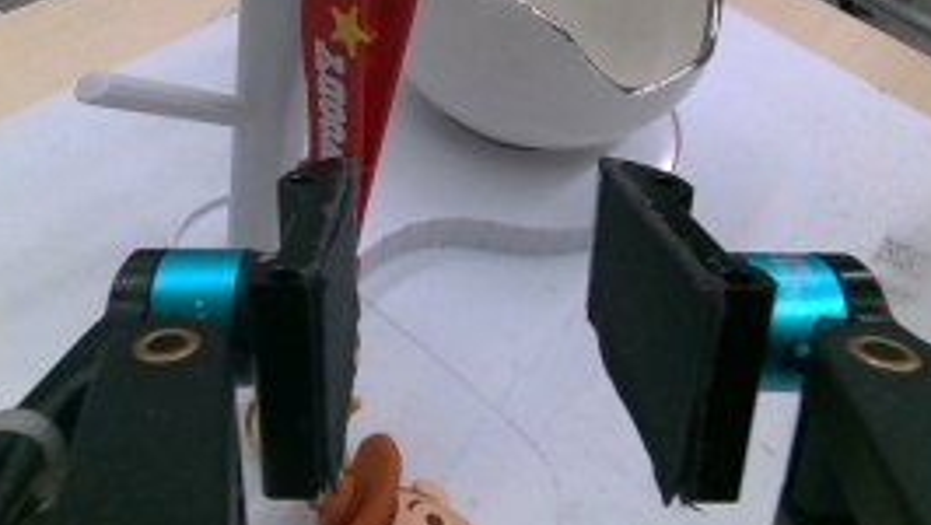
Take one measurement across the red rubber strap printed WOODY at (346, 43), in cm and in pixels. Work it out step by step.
True span ≈ 2.3 cm
Edges: (301, 38), (405, 51)
Apparent span = √((405 - 301)² + (51 - 38)²) = 105 px
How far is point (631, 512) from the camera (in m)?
0.226
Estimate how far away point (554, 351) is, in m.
0.260
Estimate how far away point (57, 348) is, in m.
0.224
